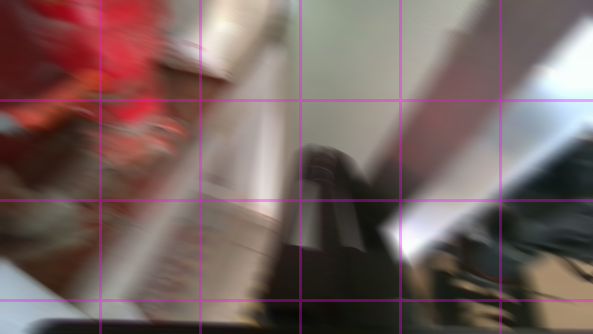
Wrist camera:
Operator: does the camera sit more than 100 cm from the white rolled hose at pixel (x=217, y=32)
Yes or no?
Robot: No.
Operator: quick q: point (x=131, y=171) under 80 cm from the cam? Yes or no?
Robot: Yes.
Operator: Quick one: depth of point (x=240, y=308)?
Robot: About 135.3 cm.
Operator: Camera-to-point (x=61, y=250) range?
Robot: About 31.3 cm.
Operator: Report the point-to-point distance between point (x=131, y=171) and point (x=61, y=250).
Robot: About 11.5 cm.
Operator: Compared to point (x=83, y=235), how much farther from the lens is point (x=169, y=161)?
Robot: About 8.1 cm.
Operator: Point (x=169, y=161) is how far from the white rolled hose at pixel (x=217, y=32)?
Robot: About 19.2 cm.
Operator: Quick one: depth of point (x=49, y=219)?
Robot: About 30.9 cm.
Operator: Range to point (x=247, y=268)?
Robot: About 147.7 cm.
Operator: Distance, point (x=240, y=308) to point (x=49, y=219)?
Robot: About 118.9 cm.
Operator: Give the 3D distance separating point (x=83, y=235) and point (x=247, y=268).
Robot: About 121.7 cm.
